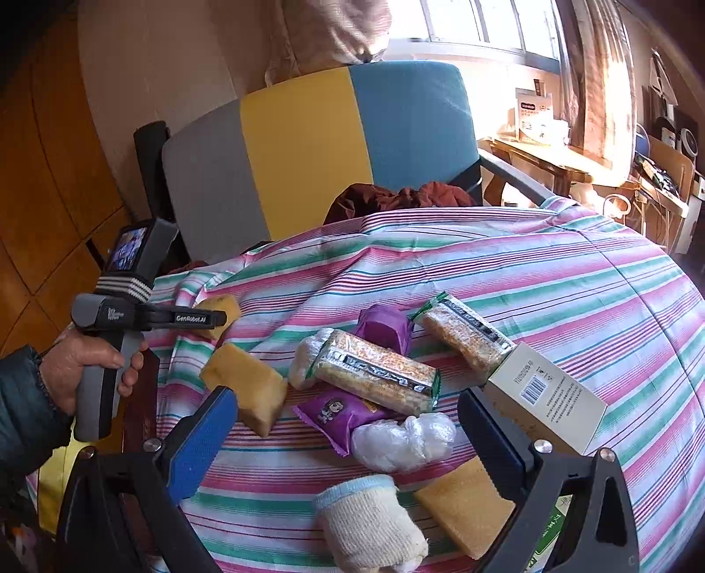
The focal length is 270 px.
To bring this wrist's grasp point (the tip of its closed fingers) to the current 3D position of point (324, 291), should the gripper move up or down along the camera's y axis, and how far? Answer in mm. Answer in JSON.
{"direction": "up", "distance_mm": 57}

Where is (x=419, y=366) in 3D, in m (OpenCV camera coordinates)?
(0.063, 0.050, 0.225)

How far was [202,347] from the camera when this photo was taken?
31.1 cm

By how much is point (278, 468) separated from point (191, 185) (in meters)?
0.99

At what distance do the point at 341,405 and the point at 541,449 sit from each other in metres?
0.16

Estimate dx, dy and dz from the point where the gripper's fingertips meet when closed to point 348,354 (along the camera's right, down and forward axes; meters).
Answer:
(0.001, 0.001, 0.088)

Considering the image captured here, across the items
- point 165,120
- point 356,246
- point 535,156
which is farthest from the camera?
point 165,120

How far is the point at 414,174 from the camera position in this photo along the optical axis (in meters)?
0.77

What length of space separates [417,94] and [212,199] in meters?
0.78

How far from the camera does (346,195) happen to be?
23.04 inches

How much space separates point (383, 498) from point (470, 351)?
0.14 metres

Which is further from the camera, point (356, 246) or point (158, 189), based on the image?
point (158, 189)

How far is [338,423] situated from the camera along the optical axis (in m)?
0.19

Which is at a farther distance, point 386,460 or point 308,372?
point 308,372

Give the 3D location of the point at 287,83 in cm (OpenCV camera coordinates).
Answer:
(-19.1, -72.2, 63.2)

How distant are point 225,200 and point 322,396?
2.850 ft

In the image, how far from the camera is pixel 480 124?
2.875ft

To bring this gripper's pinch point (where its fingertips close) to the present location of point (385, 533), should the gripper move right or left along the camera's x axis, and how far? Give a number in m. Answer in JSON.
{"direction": "right", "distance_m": 0.022}

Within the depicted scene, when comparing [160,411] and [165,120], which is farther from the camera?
[165,120]

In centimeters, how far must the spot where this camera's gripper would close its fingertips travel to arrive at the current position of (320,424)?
8.3

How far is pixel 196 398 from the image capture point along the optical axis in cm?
26.5

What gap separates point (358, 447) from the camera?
176 mm

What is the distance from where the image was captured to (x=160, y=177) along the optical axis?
83.9 cm

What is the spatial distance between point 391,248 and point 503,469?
326mm

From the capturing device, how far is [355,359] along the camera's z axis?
215mm

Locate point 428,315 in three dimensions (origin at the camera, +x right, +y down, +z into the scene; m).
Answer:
(0.080, 0.007, 0.258)

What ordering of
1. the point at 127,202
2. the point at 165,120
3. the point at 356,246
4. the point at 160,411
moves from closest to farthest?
the point at 160,411 < the point at 356,246 < the point at 165,120 < the point at 127,202
